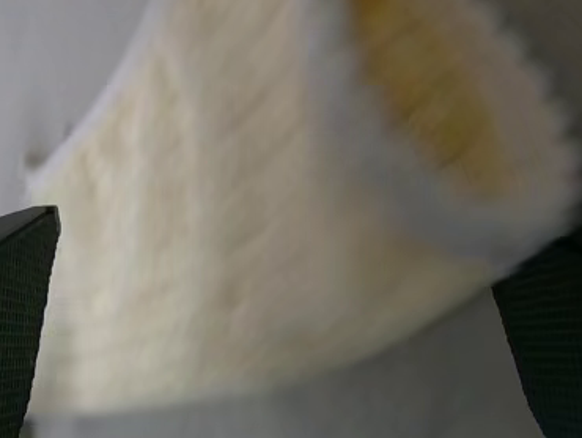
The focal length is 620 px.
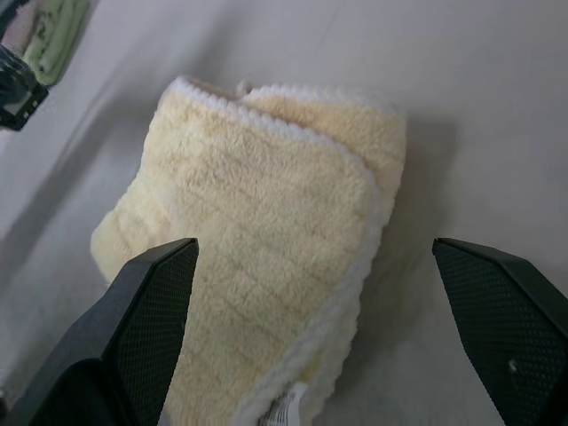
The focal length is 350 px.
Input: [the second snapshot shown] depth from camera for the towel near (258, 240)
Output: 13 cm
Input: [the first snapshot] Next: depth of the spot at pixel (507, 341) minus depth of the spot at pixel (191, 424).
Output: -9 cm
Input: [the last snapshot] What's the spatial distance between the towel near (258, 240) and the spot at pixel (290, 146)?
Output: 4 cm
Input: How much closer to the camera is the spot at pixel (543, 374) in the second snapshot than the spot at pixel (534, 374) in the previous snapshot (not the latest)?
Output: 3 cm
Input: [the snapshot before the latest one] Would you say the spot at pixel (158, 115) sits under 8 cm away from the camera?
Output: no
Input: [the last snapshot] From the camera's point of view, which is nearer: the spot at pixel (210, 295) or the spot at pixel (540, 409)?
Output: the spot at pixel (540, 409)
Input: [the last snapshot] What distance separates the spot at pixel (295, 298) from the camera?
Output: 12 cm
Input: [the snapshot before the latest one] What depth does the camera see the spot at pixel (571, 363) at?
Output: 8 cm
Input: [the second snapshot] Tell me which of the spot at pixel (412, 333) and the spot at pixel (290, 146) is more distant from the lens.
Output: the spot at pixel (290, 146)
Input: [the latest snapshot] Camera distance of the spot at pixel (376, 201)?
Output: 12 cm
